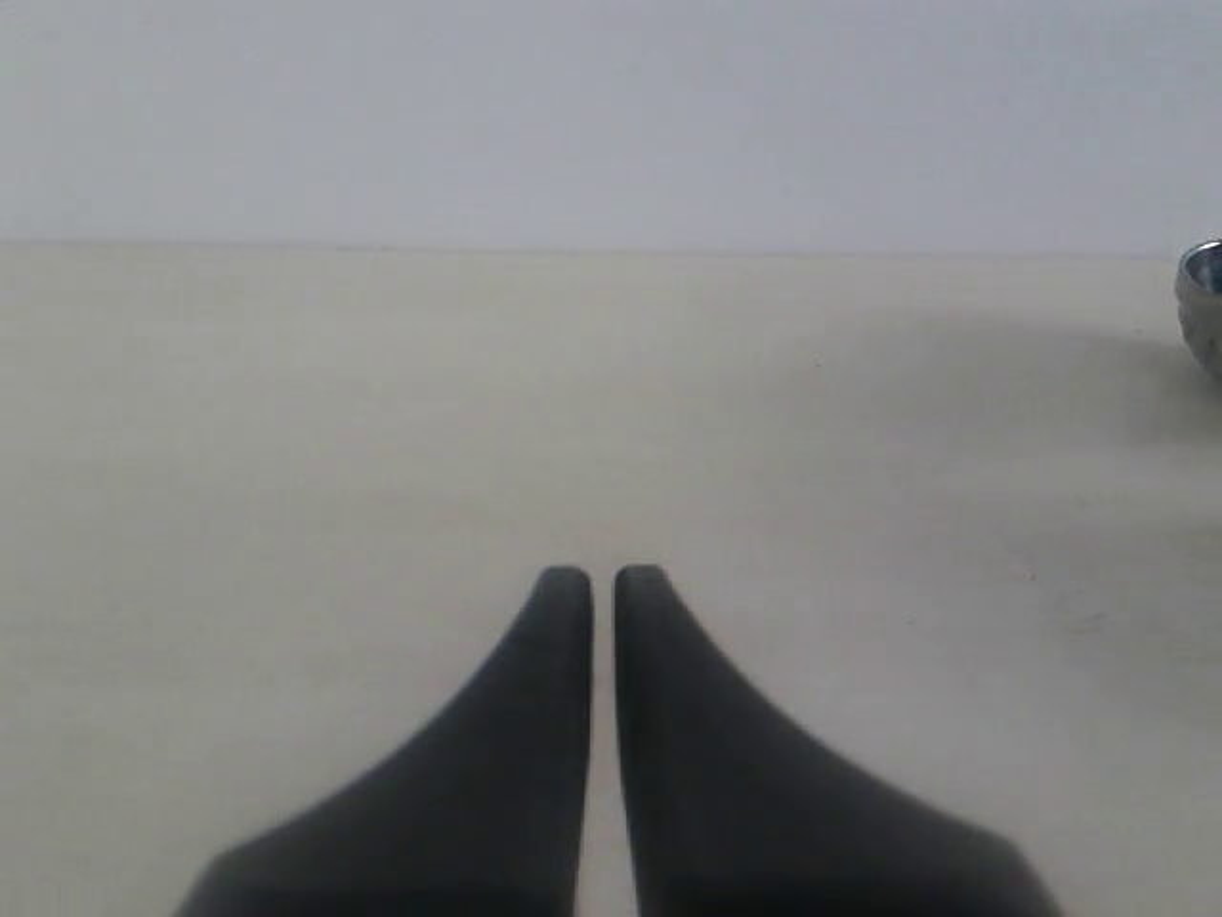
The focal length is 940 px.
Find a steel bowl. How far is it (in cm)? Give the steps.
Position in the image: (1203, 308)
Edges: (1198, 245), (1198, 362)
Apparent span = 362 - 245 = 117 px
Actual span ≈ 6.5 cm
Depth = focal length · actual span / apparent span = 940 · 6.5 / 117 = 52.2 cm
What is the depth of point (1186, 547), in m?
0.41
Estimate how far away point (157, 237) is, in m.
0.68
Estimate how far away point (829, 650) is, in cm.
36.0
